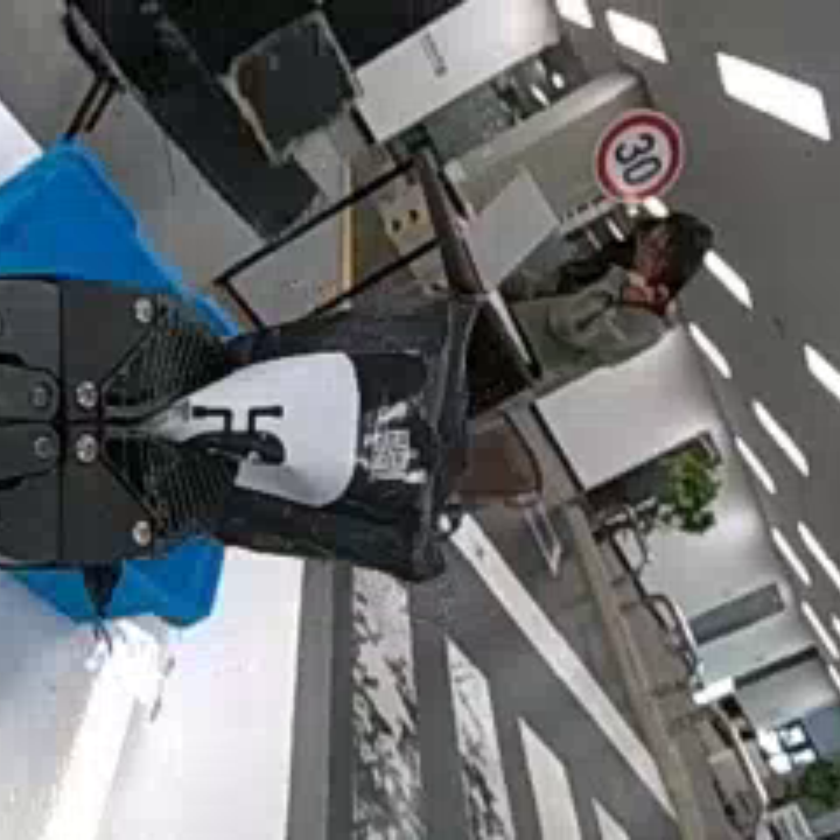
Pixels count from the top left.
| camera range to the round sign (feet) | 12 |
